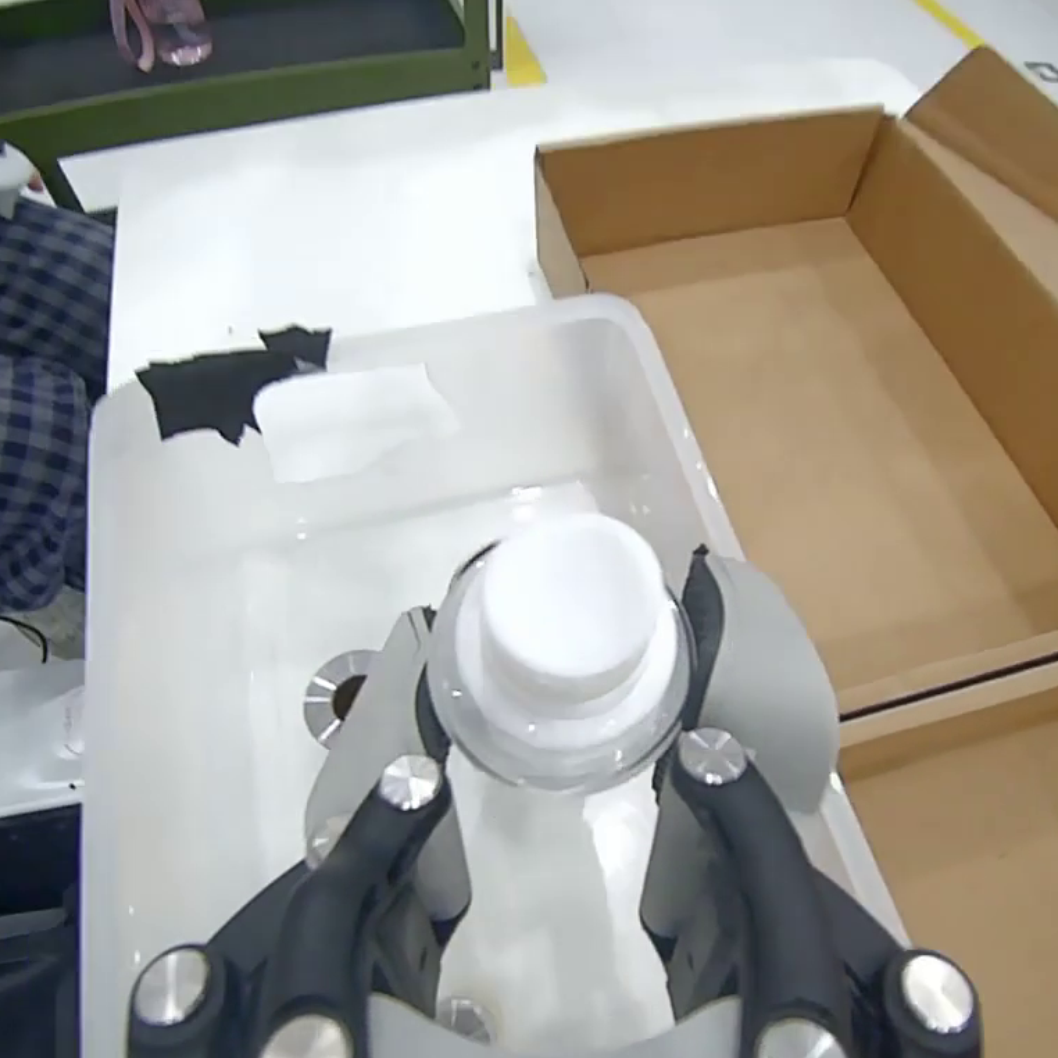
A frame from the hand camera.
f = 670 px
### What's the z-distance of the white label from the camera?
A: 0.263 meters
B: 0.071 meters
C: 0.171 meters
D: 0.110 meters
A

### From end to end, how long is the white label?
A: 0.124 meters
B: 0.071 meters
B

